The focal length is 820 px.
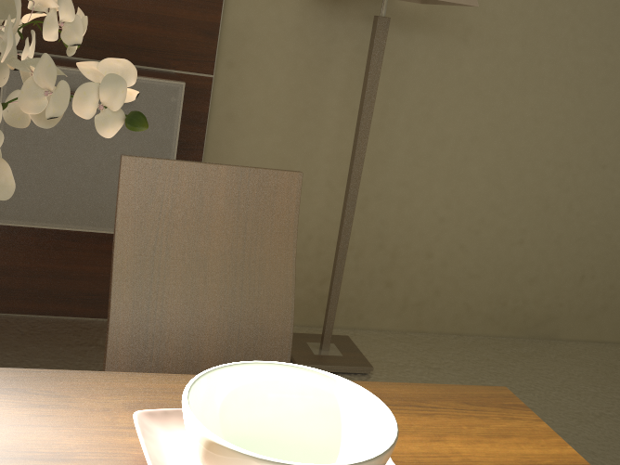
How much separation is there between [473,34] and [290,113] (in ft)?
2.80

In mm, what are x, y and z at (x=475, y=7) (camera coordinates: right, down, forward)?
(692, -940, 3454)

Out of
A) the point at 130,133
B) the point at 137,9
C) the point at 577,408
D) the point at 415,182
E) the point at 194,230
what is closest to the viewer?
the point at 194,230

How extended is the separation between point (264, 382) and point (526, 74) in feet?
9.60

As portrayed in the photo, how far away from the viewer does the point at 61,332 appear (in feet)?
10.4

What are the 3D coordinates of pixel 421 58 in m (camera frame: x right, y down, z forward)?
(0.47, -0.73, 3.45)

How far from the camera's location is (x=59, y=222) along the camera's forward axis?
2.85 metres

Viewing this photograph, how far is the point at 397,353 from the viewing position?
354cm

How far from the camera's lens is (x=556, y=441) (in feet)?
3.87

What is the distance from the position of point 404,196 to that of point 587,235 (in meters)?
0.95

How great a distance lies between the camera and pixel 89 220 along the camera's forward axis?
9.43 feet

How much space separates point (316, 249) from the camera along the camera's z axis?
3.57 meters

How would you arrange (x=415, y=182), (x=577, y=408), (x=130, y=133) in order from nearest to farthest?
1. (x=130, y=133)
2. (x=577, y=408)
3. (x=415, y=182)

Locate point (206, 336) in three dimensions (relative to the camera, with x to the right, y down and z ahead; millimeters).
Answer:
(-194, 195, 1543)

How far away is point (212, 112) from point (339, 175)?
613 mm

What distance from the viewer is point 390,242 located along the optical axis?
3655 mm

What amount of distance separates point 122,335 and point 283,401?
0.58 meters

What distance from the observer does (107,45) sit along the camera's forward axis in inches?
120

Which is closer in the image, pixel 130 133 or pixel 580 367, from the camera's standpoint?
pixel 130 133

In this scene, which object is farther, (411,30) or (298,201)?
(411,30)

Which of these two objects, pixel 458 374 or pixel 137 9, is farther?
pixel 458 374

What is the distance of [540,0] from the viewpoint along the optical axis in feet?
11.6

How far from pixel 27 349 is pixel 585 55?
2631 mm
